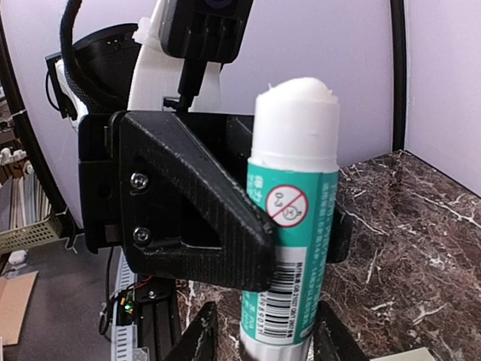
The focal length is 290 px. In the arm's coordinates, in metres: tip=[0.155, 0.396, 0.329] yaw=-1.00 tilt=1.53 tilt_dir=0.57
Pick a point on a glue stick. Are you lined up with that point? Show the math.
Glue stick: at (292, 164)
Going straight down, the gripper lands at: (265, 314)
Offset right in the image ≈ 0.013 m
Offset up in the image ≈ -0.002 m
Image right, in the arm's axes = (cos(yaw), sin(yaw)) = (cos(-1.00), sin(-1.00)) = (0.540, -0.841)
Image up, in the arm's axes = (-sin(yaw), cos(yaw)) = (0.841, 0.540)
Move = offset right * image right + offset up * image up = 0.013 * (0.540, -0.841) + (-0.002) * (0.841, 0.540) = (0.005, -0.012) m
Goal = tip + move = (0.155, 0.396) + (0.005, -0.012) = (0.160, 0.384) m
Length of the move = sqrt(0.005^2 + (-0.012)^2) = 0.013 m
Lined up (within 0.02 m)? 0.013 < 0.02, so yes
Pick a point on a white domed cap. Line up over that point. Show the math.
White domed cap: at (295, 127)
Going straight down, the gripper lands at: (265, 314)
Offset right in the image ≈ 0.014 m
Offset up in the image ≈ 0.001 m
Image right, in the arm's axes = (cos(yaw), sin(yaw)) = (cos(-1.00), sin(-1.00)) = (0.540, -0.841)
Image up, in the arm's axes = (-sin(yaw), cos(yaw)) = (0.841, 0.540)
Move = offset right * image right + offset up * image up = 0.014 * (0.540, -0.841) + 0.001 * (0.841, 0.540) = (0.008, -0.011) m
Goal = tip + move = (0.155, 0.396) + (0.008, -0.011) = (0.163, 0.385) m
Length of the move = sqrt(0.008^2 + (-0.011)^2) = 0.014 m
Lined up already (within 0.02 m)? 0.014 < 0.02, so yes
